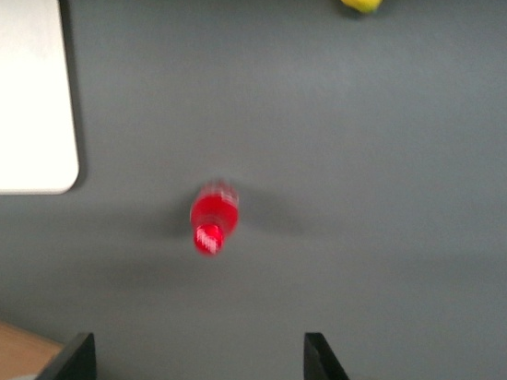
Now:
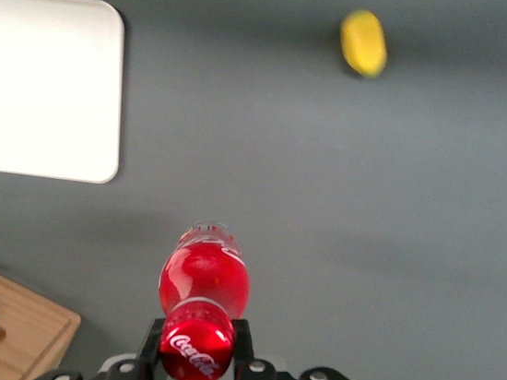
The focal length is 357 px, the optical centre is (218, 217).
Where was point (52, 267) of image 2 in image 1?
[23, 297]
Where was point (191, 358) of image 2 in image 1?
moved
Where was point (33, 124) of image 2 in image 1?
out of view
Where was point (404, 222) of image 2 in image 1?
[441, 195]
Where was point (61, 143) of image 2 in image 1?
[10, 151]
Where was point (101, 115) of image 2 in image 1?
[51, 111]
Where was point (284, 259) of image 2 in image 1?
[294, 259]
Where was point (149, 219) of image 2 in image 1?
[125, 228]
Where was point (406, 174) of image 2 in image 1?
[436, 133]
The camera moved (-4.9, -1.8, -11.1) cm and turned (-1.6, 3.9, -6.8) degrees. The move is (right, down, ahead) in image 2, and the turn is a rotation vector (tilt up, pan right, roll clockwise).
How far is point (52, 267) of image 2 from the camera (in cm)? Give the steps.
Match in image 1: (23, 297)
Lens distortion: small
With the camera's turn undone = (23, 297) rotated by (1.6, -3.9, 6.8) degrees = (-17, 264)
Parallax in x = -17 − 52 = -69 px
Pixels from centre = -17 − 218 = -235 px
Depth = (focal length × move right − pixels from centre × move ahead) ÷ parallax = (357 × (-4.9) − (-235) × (-11.1)) ÷ (-69) = (-1749.3 − 2608.5) ÷ (-69) = -4357.8 ÷ (-69) = 63.2 cm
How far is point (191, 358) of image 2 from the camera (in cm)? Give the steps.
Match in image 1: it moved, so can't triangulate
Estimated depth ≈ 12.2 cm
